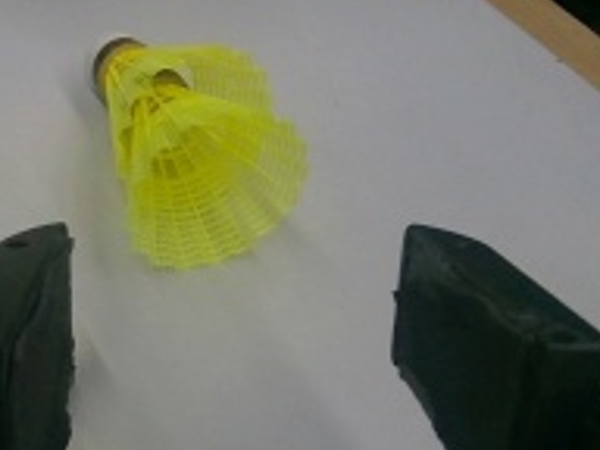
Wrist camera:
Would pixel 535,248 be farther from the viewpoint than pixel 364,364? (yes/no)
yes
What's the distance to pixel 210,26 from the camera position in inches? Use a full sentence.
Measured from the camera, pixel 210,26 is 13.3 in away.
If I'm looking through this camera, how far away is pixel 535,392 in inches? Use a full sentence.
Measured from the camera, pixel 535,392 is 2.9 in away.
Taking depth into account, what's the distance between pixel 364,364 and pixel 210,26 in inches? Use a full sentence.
The Euclidean distance from pixel 364,364 to pixel 210,26 measures 7.4 in.
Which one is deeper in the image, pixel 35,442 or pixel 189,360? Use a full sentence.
Looking at pixel 189,360 and pixel 35,442, the one further back is pixel 189,360.
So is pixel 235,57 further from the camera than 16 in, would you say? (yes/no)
no
